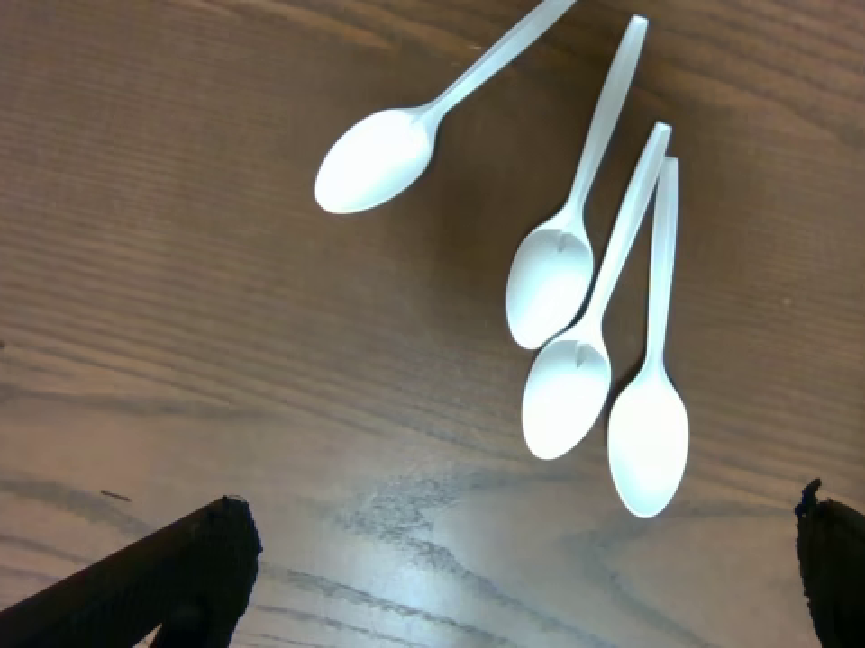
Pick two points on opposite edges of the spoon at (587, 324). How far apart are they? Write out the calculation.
Actual span ≈ 16.8 cm
Edge pixels: (544, 457), (654, 126)
Apparent span = √((654 − 544)² + (457 − 126)²) = 349 px
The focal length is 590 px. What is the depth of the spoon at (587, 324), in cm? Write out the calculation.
Distance from the camera = focal length × actual span ÷ apparent span = 590 × 16.8 ÷ 349 = 28.4 cm
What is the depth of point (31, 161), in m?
0.27
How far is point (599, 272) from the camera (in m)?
0.28
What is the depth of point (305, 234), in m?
0.28
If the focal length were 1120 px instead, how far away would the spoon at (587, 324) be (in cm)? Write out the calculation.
Distance from the camera = focal length × actual span ÷ apparent span = 1120 × 16.8 ÷ 349 = 53.9 cm
